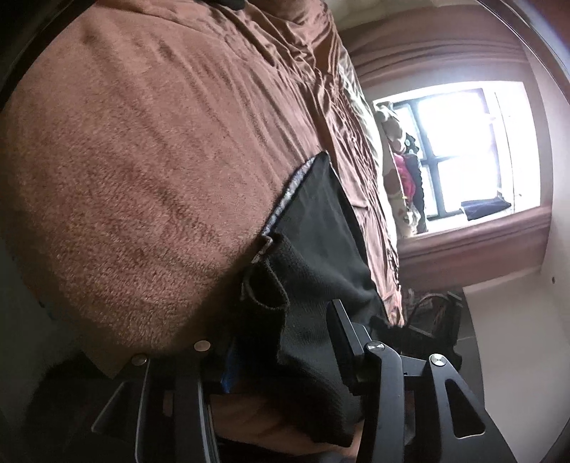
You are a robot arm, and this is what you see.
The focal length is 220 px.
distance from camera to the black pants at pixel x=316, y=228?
roughly 0.233 m

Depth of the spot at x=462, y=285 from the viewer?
roughly 1.679 m

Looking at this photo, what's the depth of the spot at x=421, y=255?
roughly 1.678 m

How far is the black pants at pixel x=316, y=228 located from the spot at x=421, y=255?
roughly 1.852 m

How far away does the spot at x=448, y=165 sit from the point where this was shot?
roughly 2.008 m

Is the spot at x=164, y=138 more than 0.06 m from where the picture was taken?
yep

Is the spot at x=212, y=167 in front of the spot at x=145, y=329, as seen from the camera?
nope

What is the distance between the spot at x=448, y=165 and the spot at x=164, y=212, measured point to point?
roughly 2.958 m

